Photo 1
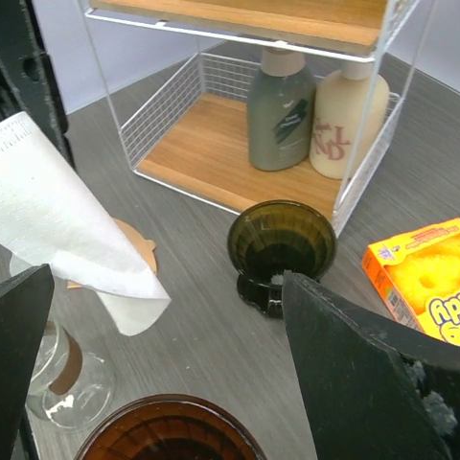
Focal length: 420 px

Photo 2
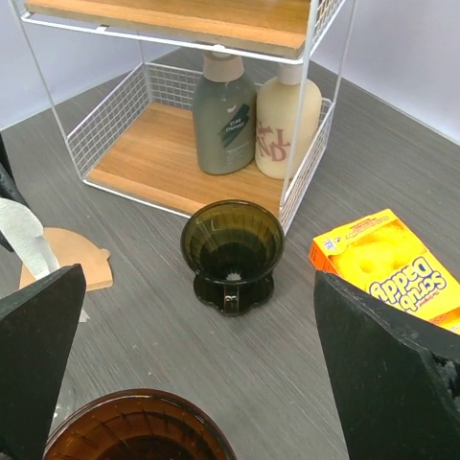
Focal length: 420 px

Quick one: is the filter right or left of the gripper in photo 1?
left
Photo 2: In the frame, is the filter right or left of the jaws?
left
